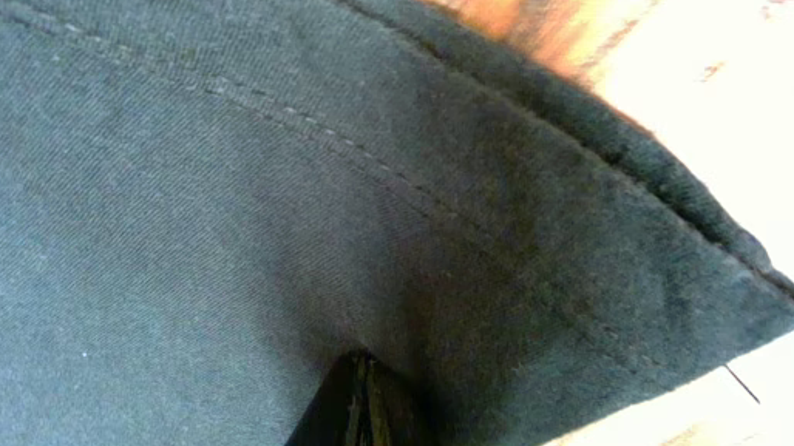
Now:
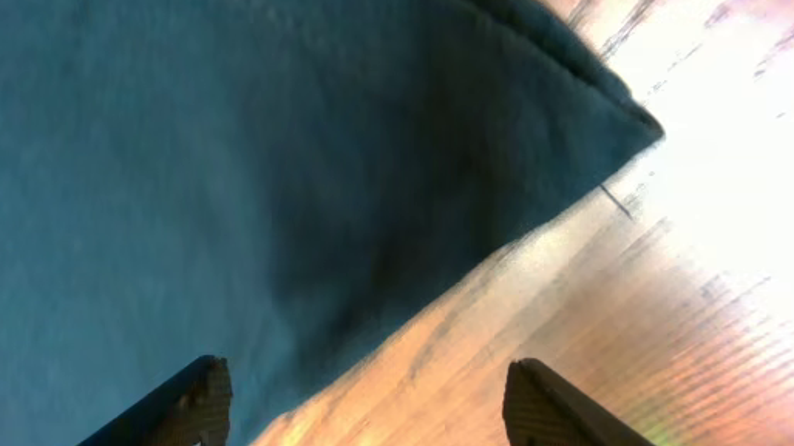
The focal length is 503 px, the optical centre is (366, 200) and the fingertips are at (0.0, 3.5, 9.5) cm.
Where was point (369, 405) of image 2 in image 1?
out of view
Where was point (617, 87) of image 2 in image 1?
[757, 253]
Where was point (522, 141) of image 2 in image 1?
[630, 307]
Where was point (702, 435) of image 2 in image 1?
out of view
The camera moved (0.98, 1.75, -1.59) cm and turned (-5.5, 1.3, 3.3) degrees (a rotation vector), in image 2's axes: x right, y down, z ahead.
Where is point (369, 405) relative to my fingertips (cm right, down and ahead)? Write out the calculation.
In image 1: out of view, so can't triangulate
Depth by eye ≈ 13.8 cm
Right of the camera = (x − centre x) × depth / focal length = (369 − 366) × 13.8 / 503 = 0.1 cm
Down from the camera = (y − centre y) × depth / focal length = (405 − 200) × 13.8 / 503 = 5.6 cm
From the fingertips = (right, down, depth) − fingertips = (0.1, 5.6, 13.8) − (0.0, 3.5, 9.5) = (0.1, 2.1, 4.3) cm
If I closed now, would that point be between the fingertips? no
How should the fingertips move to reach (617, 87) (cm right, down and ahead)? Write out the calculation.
In image 1: (757, 253)
Lens distortion: small
Without the rotation = (757, 253) rotated by (5.5, -1.3, -3.3) degrees = (739, 182)
Shift in x = 739 − 617 = 122 px
Pixels from centre = 739 − 366 = 373 px
Depth = (focal length × move right − pixels from centre × move ahead) / shift = (503 × 0.98 − 373 × (-1.59)) / 122 = (492.94 − (-593.07)) / 122 = 1086.01 / 122 = 8.9 cm
Right of the camera = (x − centre x) × depth / focal length = (617 − 366) × 8.9 / 503 = 4.4 cm
Down from the camera = (y − centre y) × depth / focal length = (87 − 200) × 8.9 / 503 = -2.0 cm
From the fingertips = (right, down, depth) − fingertips = (4.4, -2.0, 8.9) − (0.0, 3.5, 9.5) = (4.4, -5.5, -0.6) cm
If I closed now, would that point be between the fingertips? no
